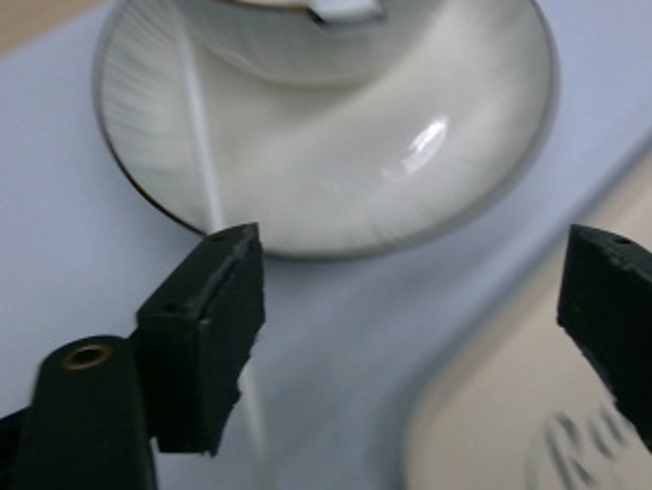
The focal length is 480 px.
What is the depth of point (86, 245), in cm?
19.0
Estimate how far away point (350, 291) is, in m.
0.184
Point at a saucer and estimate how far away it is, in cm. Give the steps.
Pixel: (356, 165)
Edge pixels: (102, 124), (552, 102)
Size in pixels = √((552 - 102)² + (124 - 102)²) = 451 px
Real size ≈ 16.9 cm
Depth = focal length · real size / size in pixels = 480 · 16.9 / 451 = 18.0 cm
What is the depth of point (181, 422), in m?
0.070
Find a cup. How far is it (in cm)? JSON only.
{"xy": [284, 45], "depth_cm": 15.1}
